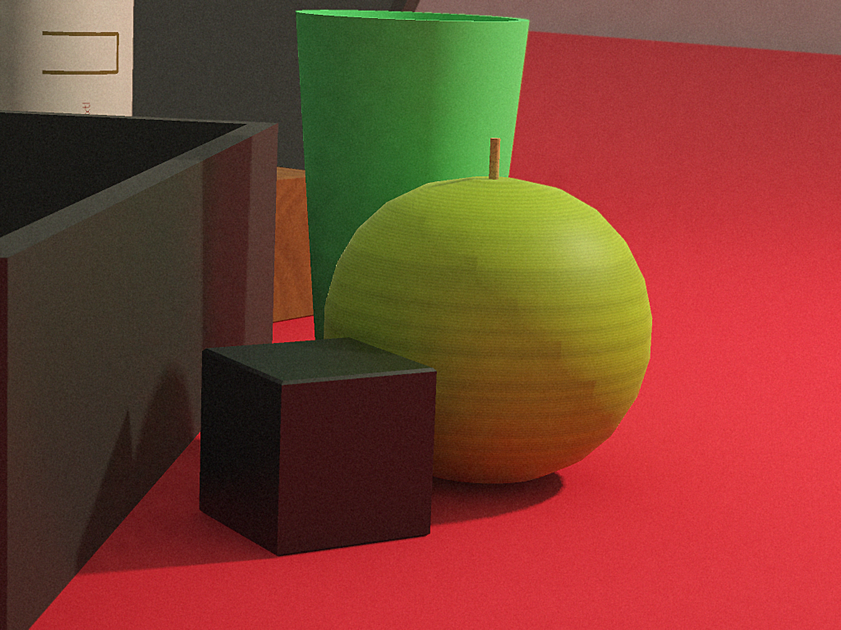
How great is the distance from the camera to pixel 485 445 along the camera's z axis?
0.483m

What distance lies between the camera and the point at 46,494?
0.399m

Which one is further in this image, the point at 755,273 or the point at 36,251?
the point at 755,273

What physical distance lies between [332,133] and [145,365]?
10.3cm

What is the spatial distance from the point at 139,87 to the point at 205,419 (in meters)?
0.692

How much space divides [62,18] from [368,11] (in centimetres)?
15.2

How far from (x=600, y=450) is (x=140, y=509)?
0.137 meters

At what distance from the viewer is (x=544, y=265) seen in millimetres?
477

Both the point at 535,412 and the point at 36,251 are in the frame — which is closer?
the point at 36,251

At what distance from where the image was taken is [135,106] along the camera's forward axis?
1.129 metres

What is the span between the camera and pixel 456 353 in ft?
1.552

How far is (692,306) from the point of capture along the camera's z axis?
2.575ft

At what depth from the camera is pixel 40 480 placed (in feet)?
1.292

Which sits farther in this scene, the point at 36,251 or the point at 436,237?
the point at 436,237

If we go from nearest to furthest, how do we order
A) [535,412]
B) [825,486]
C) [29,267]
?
[29,267] → [535,412] → [825,486]

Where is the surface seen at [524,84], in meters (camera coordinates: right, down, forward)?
(0.107, -0.237, 2.075)

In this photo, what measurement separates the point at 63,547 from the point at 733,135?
120.1 centimetres

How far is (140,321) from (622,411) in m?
0.120

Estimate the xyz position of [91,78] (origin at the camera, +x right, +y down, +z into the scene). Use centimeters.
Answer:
(-11.6, -8.3, 71.0)

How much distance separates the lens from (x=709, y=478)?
0.525m

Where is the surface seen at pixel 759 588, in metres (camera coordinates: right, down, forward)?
(0.073, 0.059, 0.435)

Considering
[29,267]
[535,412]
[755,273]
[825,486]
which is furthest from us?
[755,273]

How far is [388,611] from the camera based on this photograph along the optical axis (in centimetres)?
41.0
